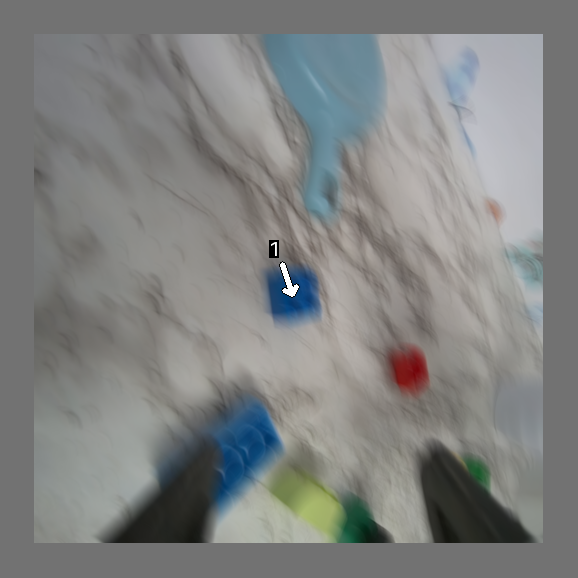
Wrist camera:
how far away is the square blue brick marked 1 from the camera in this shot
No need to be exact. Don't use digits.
Twenty centimetres
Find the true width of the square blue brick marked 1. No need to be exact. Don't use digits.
Four centimetres
